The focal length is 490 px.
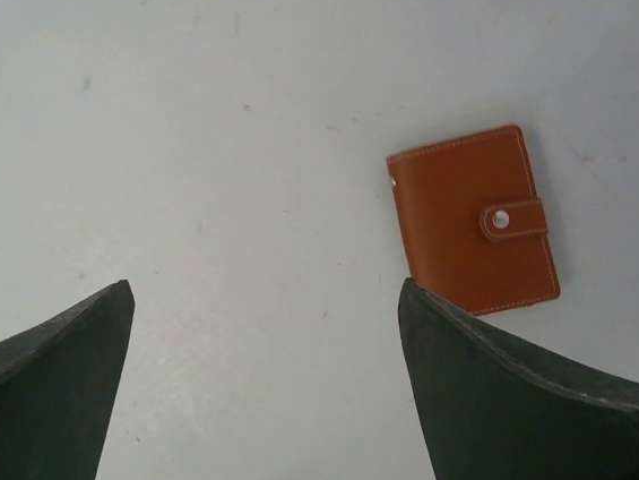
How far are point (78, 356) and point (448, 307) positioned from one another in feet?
0.29

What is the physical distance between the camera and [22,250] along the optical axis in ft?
1.06

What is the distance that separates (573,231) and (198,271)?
9.26 inches

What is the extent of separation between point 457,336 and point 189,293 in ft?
0.79

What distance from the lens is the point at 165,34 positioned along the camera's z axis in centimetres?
32.2

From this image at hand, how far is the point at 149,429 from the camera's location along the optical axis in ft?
1.05

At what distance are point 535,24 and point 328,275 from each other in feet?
0.66

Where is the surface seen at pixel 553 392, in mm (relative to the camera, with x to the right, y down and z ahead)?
(35, 23, 76)

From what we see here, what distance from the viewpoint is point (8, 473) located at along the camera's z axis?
0.07m

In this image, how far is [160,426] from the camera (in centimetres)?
31.9

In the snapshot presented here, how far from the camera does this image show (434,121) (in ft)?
1.03

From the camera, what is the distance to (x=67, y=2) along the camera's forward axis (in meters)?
0.33

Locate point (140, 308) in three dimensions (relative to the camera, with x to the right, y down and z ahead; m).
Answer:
(-0.122, 0.047, 0.320)

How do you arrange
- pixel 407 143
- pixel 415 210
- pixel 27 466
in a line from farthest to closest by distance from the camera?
pixel 407 143 → pixel 415 210 → pixel 27 466

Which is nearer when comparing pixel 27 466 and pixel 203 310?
pixel 27 466

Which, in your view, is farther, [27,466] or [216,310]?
[216,310]

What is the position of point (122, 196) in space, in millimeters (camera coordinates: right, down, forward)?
(-135, -30, 322)

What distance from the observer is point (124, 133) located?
1.058 ft

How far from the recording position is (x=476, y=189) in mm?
292

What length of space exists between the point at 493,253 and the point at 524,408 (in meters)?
0.22

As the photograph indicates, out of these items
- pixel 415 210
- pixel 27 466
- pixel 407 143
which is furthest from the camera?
pixel 407 143

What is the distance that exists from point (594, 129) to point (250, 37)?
0.727 ft

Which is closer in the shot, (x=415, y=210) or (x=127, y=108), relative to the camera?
(x=415, y=210)
